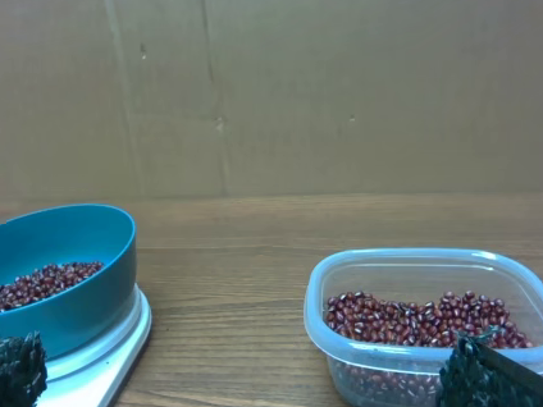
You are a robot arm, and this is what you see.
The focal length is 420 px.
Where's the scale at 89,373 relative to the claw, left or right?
left
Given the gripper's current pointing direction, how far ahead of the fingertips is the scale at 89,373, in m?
0.16 metres
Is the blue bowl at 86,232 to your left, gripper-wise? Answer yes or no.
yes
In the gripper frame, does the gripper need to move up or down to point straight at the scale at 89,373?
down
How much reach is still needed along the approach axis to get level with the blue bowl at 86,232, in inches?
11 inches
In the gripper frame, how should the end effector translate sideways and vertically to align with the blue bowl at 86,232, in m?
0.16 metres left, 0.12 metres down
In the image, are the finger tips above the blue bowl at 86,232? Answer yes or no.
no
